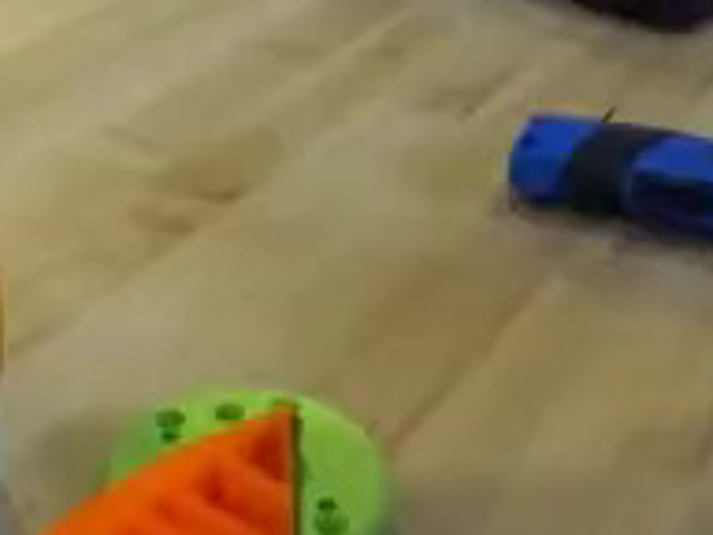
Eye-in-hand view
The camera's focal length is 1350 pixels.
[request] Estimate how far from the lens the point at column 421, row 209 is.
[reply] ~60 cm
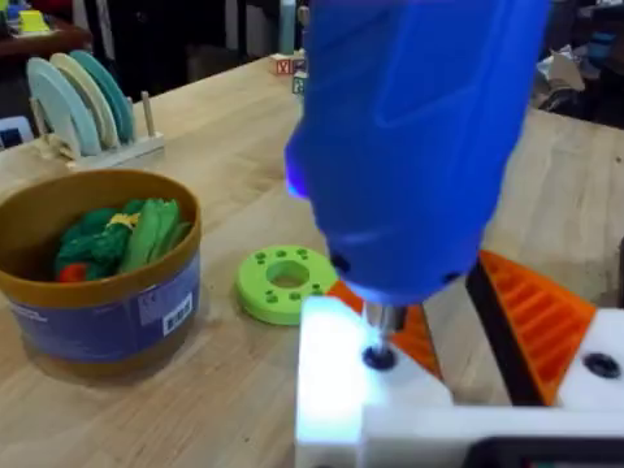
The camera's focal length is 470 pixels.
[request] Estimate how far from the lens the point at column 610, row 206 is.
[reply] ~60 cm
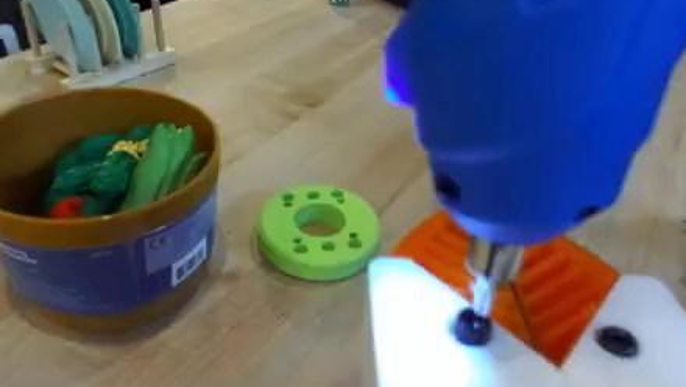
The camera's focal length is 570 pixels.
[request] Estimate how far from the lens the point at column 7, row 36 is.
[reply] ~140 cm
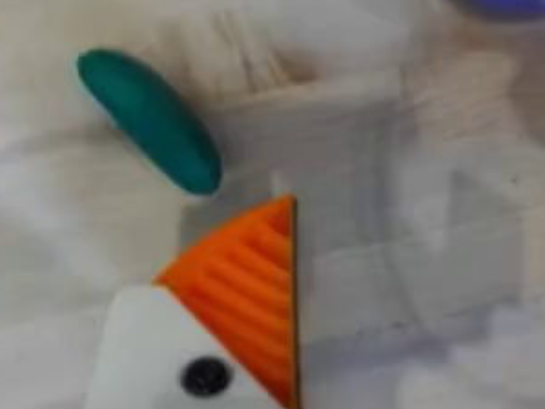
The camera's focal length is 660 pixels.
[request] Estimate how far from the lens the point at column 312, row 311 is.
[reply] ~35 cm
